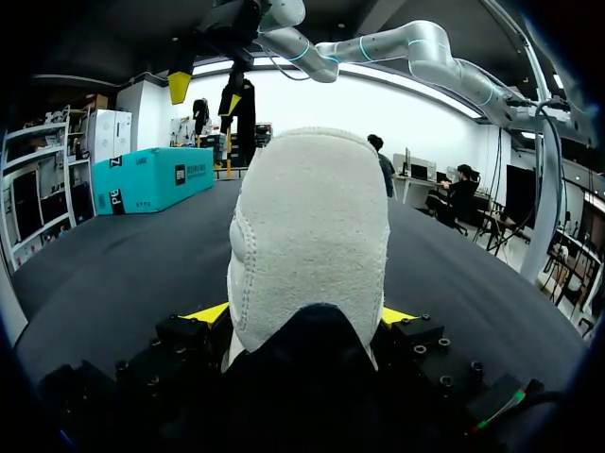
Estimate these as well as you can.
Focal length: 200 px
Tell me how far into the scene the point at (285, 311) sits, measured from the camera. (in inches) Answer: 2.5 in
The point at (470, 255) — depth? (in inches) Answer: 9.4 in
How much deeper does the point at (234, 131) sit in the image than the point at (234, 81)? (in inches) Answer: 87.2 in
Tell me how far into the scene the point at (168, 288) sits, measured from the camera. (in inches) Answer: 6.1 in
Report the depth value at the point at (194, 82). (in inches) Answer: 97.3 in
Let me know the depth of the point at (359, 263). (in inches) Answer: 2.5 in
